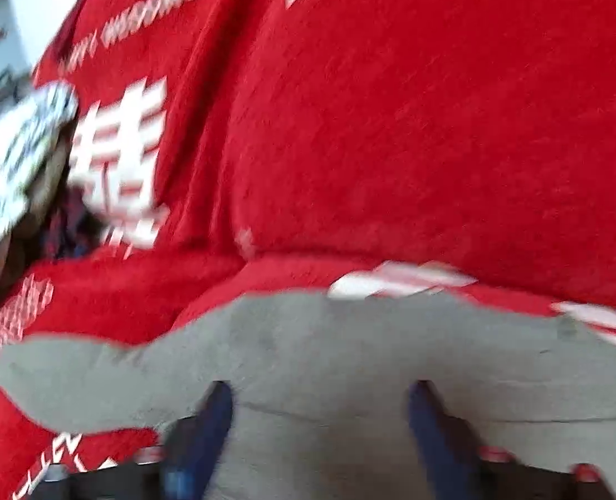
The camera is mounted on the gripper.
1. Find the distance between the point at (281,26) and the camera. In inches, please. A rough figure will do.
12
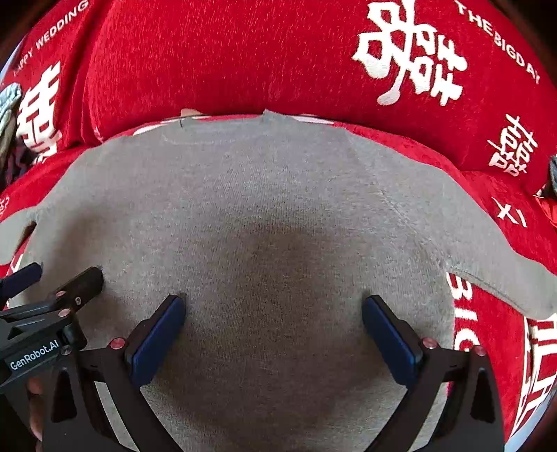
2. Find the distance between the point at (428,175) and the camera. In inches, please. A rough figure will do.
7
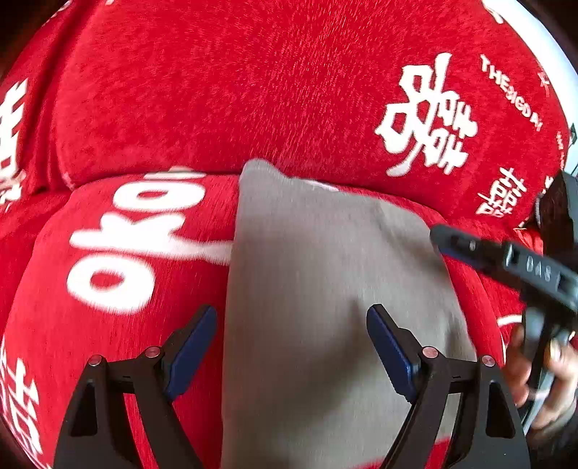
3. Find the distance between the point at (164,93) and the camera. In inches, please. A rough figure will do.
7
